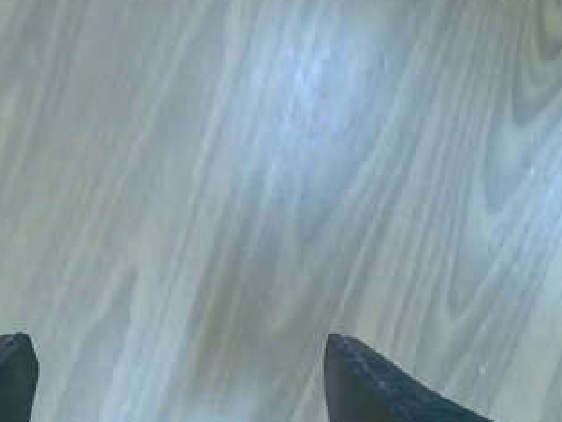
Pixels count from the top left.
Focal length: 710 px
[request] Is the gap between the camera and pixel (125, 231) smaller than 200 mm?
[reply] No
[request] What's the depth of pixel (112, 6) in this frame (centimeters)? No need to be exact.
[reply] 31 cm
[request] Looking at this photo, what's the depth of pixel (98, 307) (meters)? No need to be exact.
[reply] 0.29 m
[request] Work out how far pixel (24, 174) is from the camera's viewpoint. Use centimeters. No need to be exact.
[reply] 30 cm
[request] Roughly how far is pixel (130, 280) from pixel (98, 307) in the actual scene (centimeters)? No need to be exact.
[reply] 2 cm
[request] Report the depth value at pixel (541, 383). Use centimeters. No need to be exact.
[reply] 29 cm
